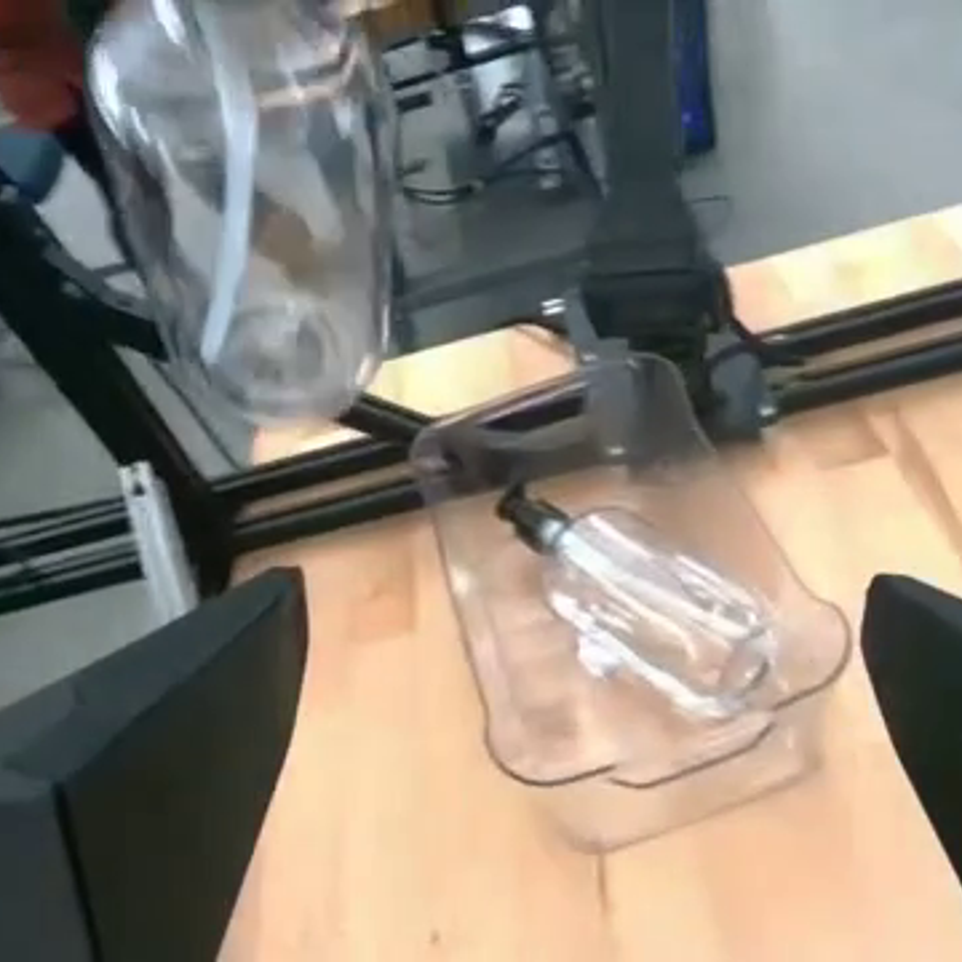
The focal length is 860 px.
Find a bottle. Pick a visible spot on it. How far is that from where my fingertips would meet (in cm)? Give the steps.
Where the fingertips would meet: at (591, 623), depth: about 10.9 cm
Bottle: at (674, 626), depth: about 50.4 cm
Ahead = object depth - fingertip depth = 50.4 - 10.9 = 39.5 cm
Right of the fingertips: about 8.8 cm
Down from the fingertips: about 6.9 cm
Distance = sqrt(ahead^2 + right^2 + down^2) = sqrt(39.5^2 + 8.8^2 + 6.9^2) = 41.1 cm
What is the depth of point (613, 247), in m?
0.543
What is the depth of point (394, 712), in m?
0.537
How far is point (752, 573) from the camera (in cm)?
52.3
